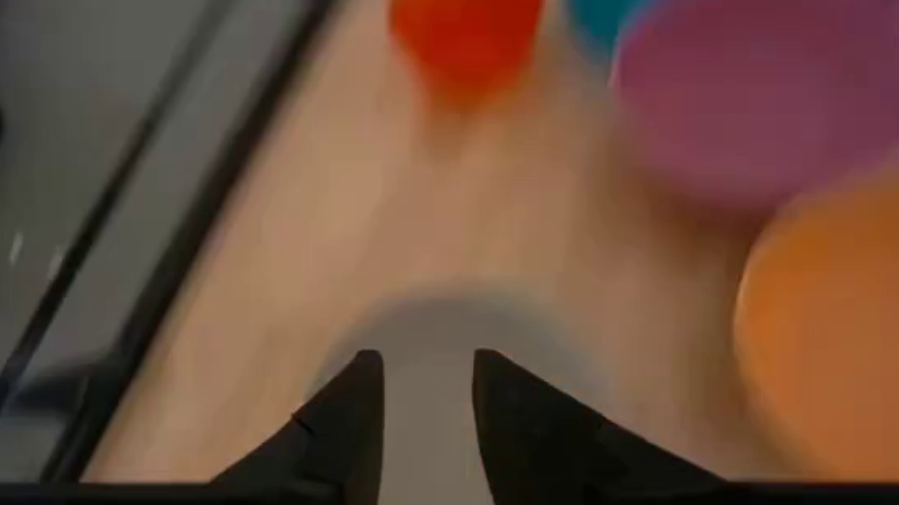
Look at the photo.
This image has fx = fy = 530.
Next target the pink bowl at 760,73: what gripper-frame move gets the fingertips there (m)?
0.23 meters right, 0.07 meters up, 0.27 meters forward
